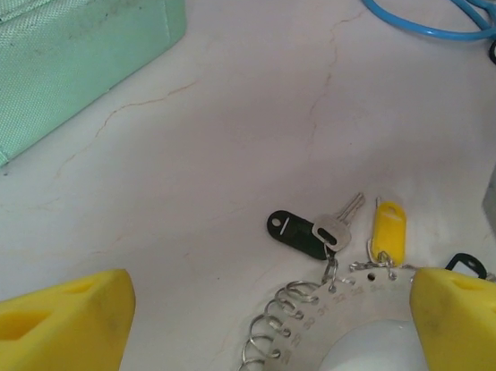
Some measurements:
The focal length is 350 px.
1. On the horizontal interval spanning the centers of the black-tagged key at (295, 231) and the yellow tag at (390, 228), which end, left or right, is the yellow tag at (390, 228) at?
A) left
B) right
B
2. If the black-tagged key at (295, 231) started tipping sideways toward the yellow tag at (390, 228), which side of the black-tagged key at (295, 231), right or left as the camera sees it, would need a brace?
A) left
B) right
B
